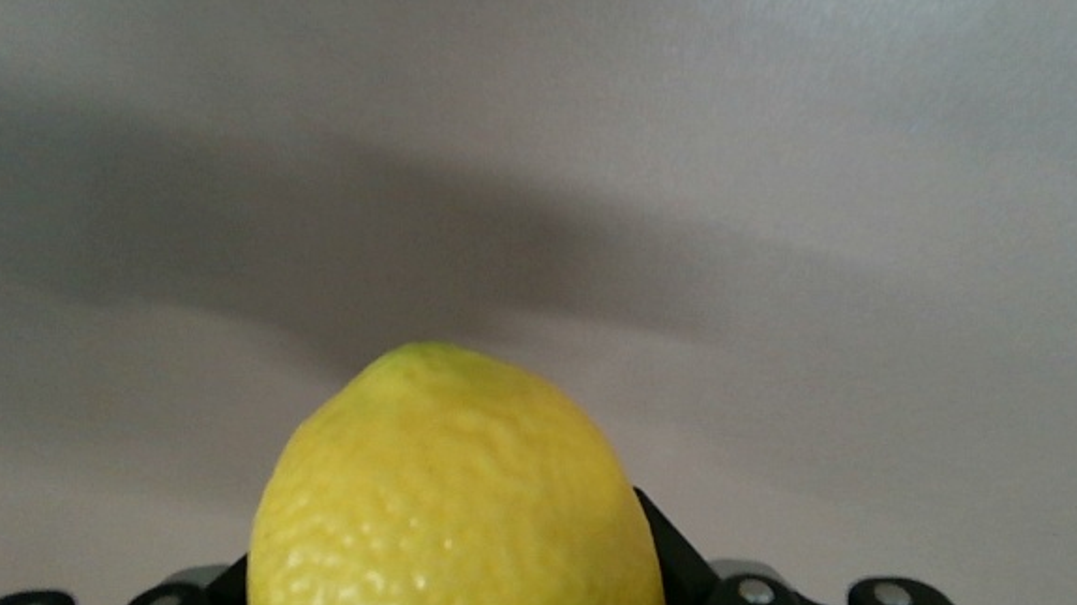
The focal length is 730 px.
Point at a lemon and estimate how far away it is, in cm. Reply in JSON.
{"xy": [450, 536], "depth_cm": 9.0}
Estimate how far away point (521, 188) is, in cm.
19.8
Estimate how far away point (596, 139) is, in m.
0.192
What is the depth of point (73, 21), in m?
0.185
